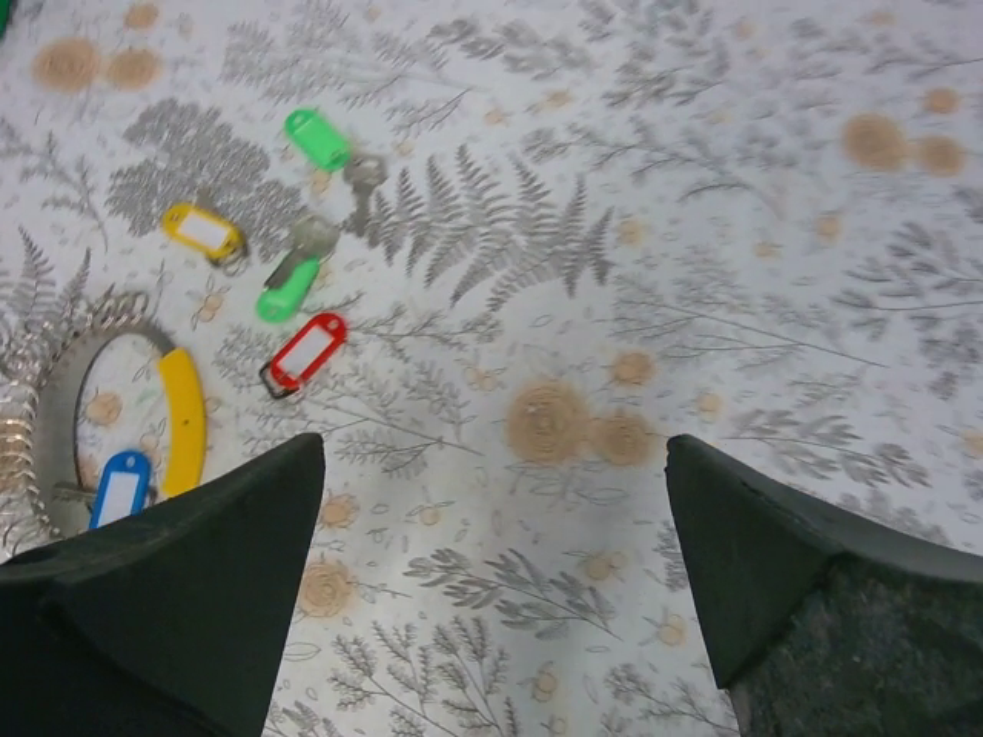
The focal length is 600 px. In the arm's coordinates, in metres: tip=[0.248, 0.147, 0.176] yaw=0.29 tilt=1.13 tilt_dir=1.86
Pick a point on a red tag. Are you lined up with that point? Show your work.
Red tag: pixel (323, 337)
Where the gripper would land if lowered straight down: (498, 492)
Offset right in the image: about -0.095 m
Offset up in the image: about 0.081 m
Image right, in the arm's axes = (cos(yaw), sin(yaw)) = (cos(0.29), sin(0.29)) = (0.958, 0.286)
Image up, in the arm's axes = (-sin(yaw), cos(yaw)) = (-0.286, 0.958)
Move = offset right * image right + offset up * image up = -0.095 * (0.958, 0.286) + 0.081 * (-0.286, 0.958) = (-0.114, 0.050) m
Target = tip + move = (0.248, 0.147) + (-0.114, 0.050) = (0.134, 0.197) m
Length of the move = sqrt((-0.114)^2 + 0.050^2) = 0.124 m
Lined up (within 0.02 m)? 0.124 >= 0.02, so no
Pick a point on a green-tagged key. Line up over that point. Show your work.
Green-tagged key: pixel (312, 134)
Where the gripper would land if lowered straight down: (498, 492)
Offset right in the image: about -0.109 m
Offset up in the image: about 0.206 m
Image right, in the arm's axes = (cos(yaw), sin(yaw)) = (cos(0.29), sin(0.29)) = (0.958, 0.286)
Image up, in the arm's axes = (-sin(yaw), cos(yaw)) = (-0.286, 0.958)
Move = offset right * image right + offset up * image up = -0.109 * (0.958, 0.286) + 0.206 * (-0.286, 0.958) = (-0.163, 0.166) m
Target = tip + move = (0.248, 0.147) + (-0.163, 0.166) = (0.085, 0.313) m
Length of the move = sqrt((-0.163)^2 + 0.166^2) = 0.233 m
Lined up before moving (within 0.02 m)? 0.233 >= 0.02, so no
